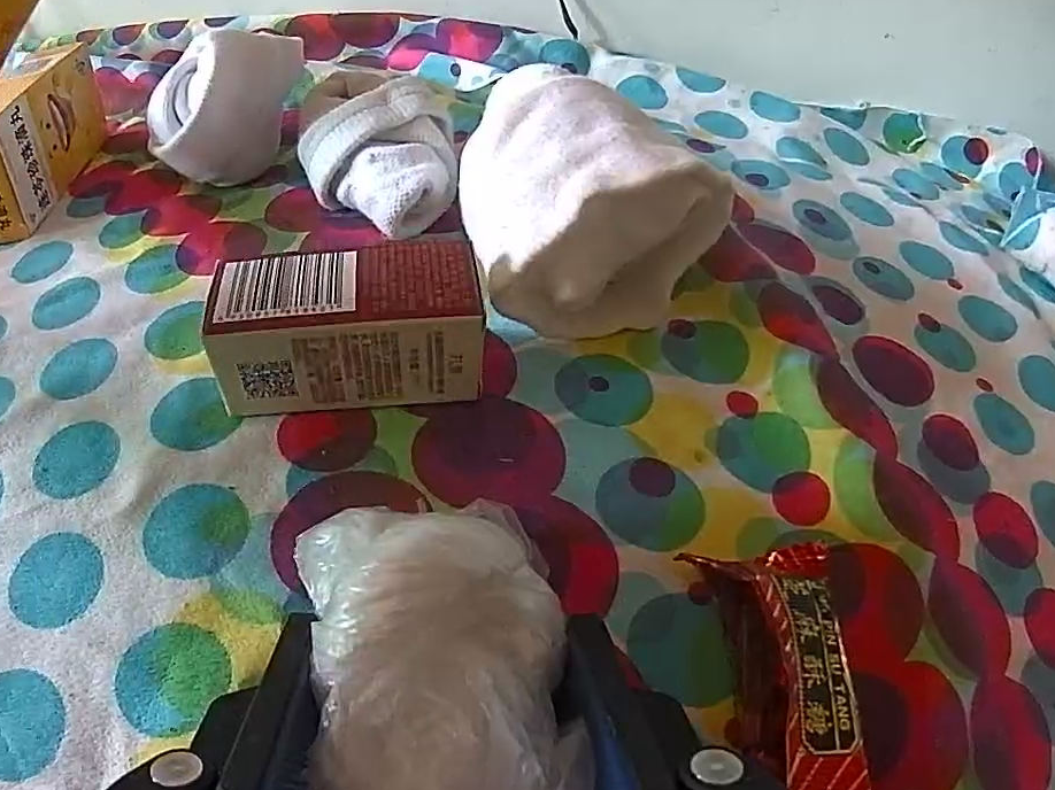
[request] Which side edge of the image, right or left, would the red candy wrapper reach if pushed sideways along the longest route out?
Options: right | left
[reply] left
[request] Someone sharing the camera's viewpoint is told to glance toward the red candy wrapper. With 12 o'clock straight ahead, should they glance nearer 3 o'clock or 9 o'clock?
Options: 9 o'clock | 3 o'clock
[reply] 3 o'clock
